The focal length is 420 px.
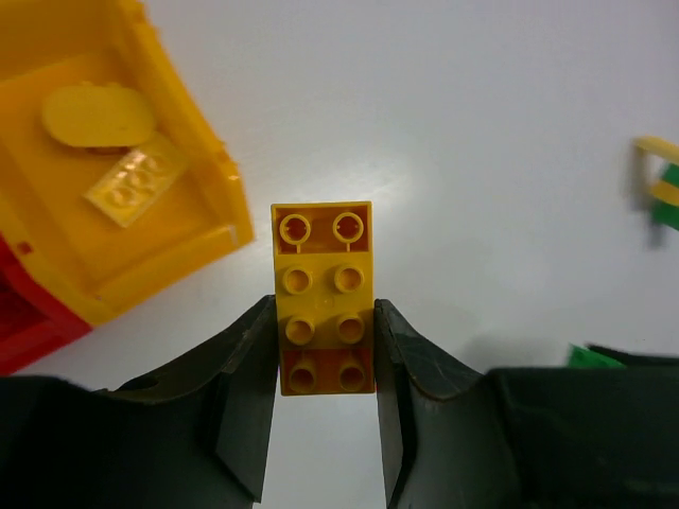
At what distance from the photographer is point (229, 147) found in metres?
0.322

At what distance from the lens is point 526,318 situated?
1.427 feet

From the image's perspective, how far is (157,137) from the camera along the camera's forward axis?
0.279m

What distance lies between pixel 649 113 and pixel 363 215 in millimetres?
546

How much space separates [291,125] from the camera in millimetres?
340

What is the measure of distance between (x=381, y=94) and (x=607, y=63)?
0.999 feet

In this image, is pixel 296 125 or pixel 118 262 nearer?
pixel 118 262

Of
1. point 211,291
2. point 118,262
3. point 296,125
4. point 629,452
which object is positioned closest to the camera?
point 629,452

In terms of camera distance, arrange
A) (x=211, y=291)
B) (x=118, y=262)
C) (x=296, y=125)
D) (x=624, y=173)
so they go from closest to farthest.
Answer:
(x=118, y=262) → (x=211, y=291) → (x=296, y=125) → (x=624, y=173)

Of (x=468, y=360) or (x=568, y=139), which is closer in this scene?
(x=468, y=360)

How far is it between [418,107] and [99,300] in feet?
1.003

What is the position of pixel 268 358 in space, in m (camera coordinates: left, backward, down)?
(0.022, -0.123, 0.029)

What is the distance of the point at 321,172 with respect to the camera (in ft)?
1.150

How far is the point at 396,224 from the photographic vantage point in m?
0.377

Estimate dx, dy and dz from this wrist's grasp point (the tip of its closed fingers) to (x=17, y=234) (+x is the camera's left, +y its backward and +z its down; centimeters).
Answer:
(15.7, -5.6, -2.9)

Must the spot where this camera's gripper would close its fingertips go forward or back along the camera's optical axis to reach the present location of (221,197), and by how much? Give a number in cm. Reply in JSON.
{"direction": "forward", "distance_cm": 12.5}

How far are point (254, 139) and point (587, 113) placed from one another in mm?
381

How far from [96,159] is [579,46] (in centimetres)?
50.1

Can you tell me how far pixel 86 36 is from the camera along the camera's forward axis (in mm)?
263

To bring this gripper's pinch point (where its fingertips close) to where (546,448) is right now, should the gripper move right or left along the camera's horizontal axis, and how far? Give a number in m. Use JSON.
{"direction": "right", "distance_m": 0.021}

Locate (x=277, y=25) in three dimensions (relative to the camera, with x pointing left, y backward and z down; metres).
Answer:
(0.053, -0.335, -0.191)

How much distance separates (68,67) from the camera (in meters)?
0.277

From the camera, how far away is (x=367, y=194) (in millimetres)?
366

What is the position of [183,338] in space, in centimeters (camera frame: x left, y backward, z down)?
(12.0, -31.1, 5.9)

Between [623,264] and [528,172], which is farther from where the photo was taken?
[623,264]

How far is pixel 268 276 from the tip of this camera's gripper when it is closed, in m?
0.193

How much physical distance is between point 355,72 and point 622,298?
1.333 feet
